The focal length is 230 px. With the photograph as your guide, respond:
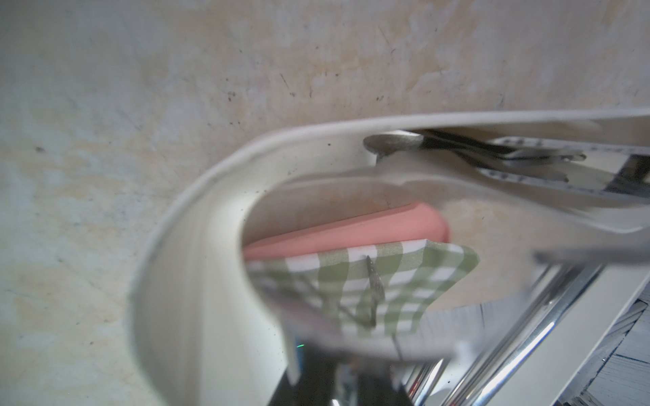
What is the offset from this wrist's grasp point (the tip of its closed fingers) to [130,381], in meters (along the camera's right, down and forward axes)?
(-0.131, 0.054, 0.053)

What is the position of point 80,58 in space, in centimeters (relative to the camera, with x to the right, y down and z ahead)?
(-9.0, -5.1, 8.2)

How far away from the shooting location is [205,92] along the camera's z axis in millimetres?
98

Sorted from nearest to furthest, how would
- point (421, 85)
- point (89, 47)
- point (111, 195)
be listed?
point (89, 47)
point (111, 195)
point (421, 85)

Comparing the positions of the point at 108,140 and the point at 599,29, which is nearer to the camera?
the point at 108,140

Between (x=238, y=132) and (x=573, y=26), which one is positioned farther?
(x=573, y=26)

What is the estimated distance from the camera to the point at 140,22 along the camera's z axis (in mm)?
83

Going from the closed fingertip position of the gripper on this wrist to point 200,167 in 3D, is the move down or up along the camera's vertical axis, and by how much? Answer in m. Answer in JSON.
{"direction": "up", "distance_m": 0.069}

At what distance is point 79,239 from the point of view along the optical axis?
106mm

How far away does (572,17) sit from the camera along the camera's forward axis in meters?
0.14

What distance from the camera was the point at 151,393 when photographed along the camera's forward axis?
158 mm

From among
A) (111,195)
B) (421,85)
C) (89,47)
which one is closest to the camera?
(89,47)

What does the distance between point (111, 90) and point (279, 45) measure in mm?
68

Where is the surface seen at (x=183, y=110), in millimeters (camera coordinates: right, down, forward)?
(-63, -40, 98)

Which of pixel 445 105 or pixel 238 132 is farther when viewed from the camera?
pixel 445 105

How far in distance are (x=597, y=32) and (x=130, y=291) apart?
318mm

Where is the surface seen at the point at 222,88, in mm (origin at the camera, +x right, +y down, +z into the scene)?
(-47, -50, 99)

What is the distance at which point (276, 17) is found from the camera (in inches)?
3.71

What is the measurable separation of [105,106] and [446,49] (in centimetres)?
15.9

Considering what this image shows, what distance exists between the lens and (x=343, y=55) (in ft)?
0.35

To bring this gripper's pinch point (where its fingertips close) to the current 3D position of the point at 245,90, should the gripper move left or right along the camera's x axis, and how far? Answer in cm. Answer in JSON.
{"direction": "left", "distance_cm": 3.8}

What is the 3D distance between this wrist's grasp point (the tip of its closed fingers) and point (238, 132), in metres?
0.10

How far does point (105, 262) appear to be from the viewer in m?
0.11

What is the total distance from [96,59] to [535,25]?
0.21m

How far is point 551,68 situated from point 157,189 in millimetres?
241

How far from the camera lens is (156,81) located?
0.299ft

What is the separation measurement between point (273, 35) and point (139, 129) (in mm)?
68
